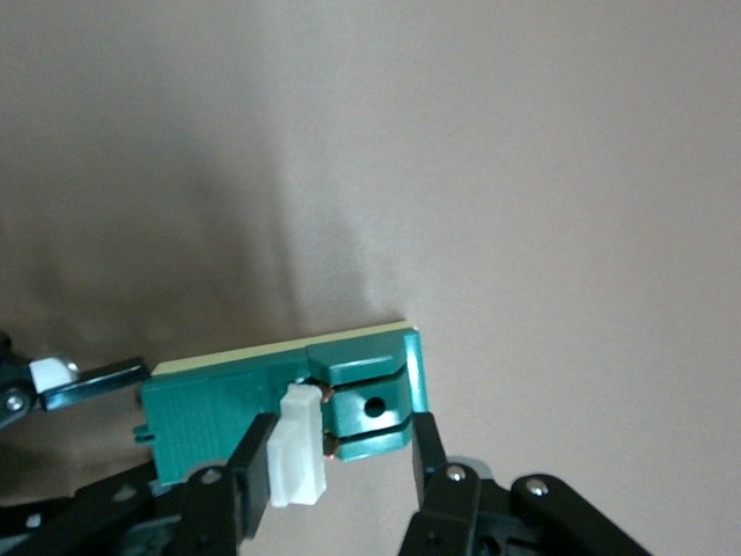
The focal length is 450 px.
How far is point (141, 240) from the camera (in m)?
0.199
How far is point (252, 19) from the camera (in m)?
0.201
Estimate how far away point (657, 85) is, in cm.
24.5
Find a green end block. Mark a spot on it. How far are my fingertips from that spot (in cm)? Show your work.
Where the fingertips would meet: pixel (344, 442), depth ≈ 16.4 cm
Green end block: pixel (202, 402), depth ≈ 18.1 cm
Ahead = object depth − fingertip depth = 18.1 − 16.4 = 1.7 cm
Right of the fingertips ≈ -5.9 cm
Down from the fingertips ≈ -1.0 cm
Total distance = √(ahead² + right² + down²) = √(1.7² + (-5.9)² + (-1.0)²) = 6.2 cm
